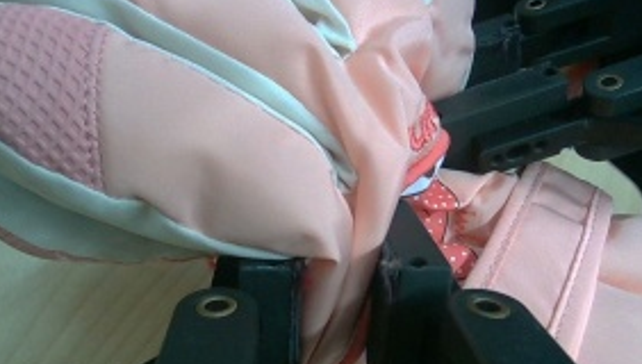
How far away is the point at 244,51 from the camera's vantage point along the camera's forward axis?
0.076 m

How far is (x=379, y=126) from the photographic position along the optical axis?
0.086 m

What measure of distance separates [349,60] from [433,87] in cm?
2.6

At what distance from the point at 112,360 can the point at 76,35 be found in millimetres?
145

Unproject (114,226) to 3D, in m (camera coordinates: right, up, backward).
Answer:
(-0.032, -0.007, -0.074)

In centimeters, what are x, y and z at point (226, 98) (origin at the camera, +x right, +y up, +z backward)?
(-1.4, 1.2, -7.4)

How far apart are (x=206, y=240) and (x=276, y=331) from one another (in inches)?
0.76

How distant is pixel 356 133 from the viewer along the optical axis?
83 millimetres

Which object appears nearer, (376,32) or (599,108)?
(376,32)

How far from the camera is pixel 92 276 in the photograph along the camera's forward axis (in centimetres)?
18.7

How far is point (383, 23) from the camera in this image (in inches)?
3.52

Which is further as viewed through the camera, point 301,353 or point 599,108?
point 599,108

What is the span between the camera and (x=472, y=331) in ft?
0.216

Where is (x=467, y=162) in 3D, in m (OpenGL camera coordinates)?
(0.031, 0.004, -0.110)

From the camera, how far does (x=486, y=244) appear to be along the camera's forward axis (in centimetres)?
9.9

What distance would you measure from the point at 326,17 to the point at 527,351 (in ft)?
0.190

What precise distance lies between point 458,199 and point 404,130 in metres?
0.025

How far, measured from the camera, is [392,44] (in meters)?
0.088

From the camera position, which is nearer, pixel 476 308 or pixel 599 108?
pixel 476 308

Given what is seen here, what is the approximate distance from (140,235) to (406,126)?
5.0 centimetres

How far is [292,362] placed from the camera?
0.082 m
